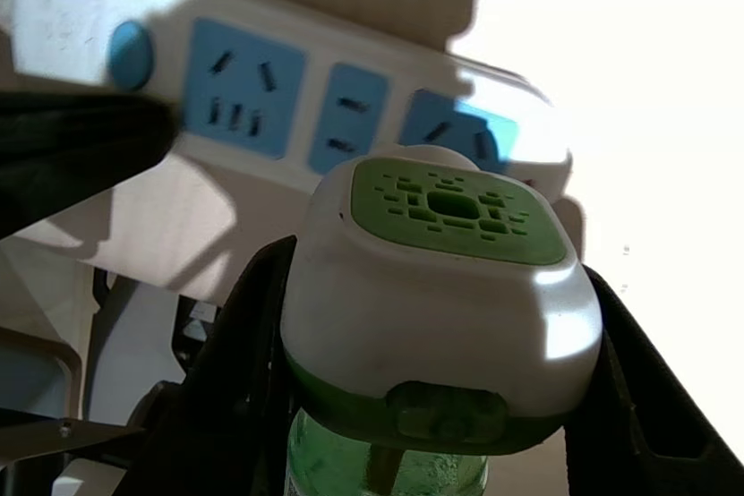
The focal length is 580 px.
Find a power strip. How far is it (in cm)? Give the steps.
Position in the image: (302, 90)
Opposite edges: (13, 5), (563, 185)
Size in pixels = √((563 − 13)² + (185 − 5)²) = 579 px
Actual size ≈ 18.8 cm
Depth = focal length × actual size / size in pixels = 580 × 18.8 / 579 = 18.8 cm
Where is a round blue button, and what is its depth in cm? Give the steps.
Position in the image: (131, 41)
Opposite edges: (131, 21), (131, 89)
Size in pixels = 89 − 21 = 68 px
Actual size ≈ 2.1 cm
Depth = focal length × actual size / size in pixels = 580 × 2.1 / 68 = 17.9 cm
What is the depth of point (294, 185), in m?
0.20
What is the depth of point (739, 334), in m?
0.23
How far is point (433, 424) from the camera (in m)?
0.09
